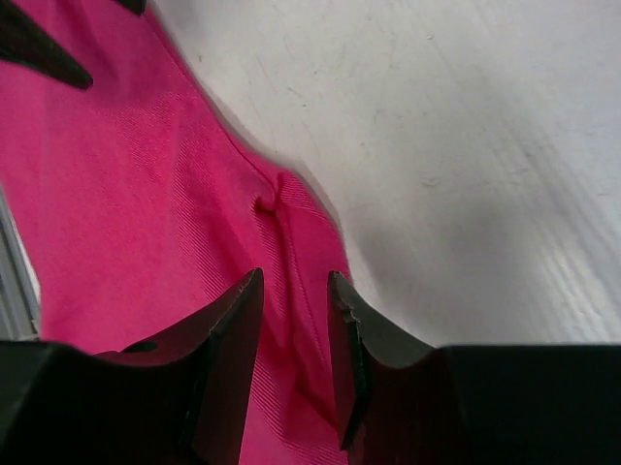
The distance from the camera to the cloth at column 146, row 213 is 26 cm.
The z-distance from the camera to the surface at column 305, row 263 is 21 cm.
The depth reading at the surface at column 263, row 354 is 20 cm.
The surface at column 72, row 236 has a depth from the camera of 29 cm.
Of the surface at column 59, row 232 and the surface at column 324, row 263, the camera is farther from the surface at column 59, row 232.
